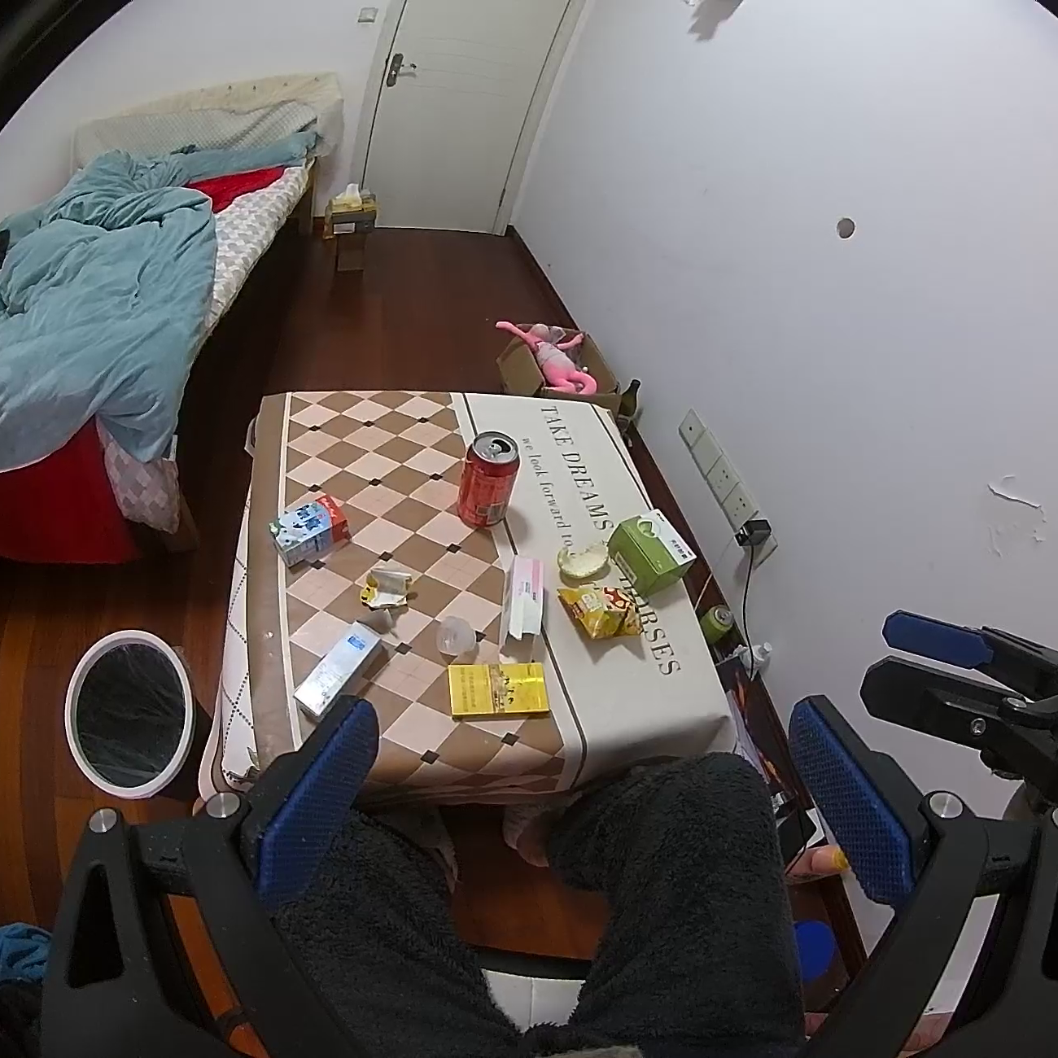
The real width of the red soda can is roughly 61 millimeters.
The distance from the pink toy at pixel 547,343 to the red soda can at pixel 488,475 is 1012 millimeters.
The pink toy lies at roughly 1403 millimeters from the camera.
